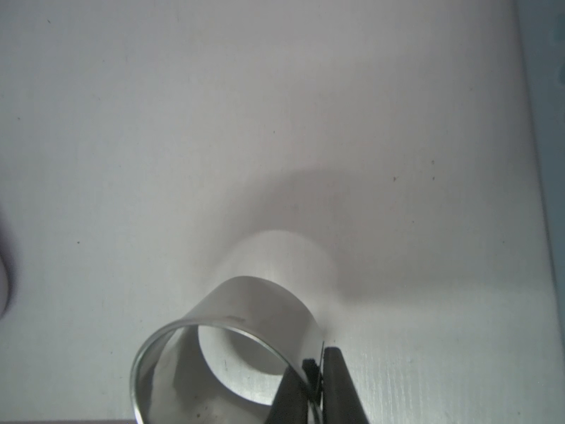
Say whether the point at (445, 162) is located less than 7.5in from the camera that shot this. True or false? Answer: True.
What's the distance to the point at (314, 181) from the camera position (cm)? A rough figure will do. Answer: 12
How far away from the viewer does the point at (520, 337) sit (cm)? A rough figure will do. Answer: 10
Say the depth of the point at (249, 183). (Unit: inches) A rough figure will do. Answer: 5
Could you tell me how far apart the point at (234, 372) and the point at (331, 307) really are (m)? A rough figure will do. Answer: 0.06
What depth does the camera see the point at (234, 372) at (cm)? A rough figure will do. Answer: 13
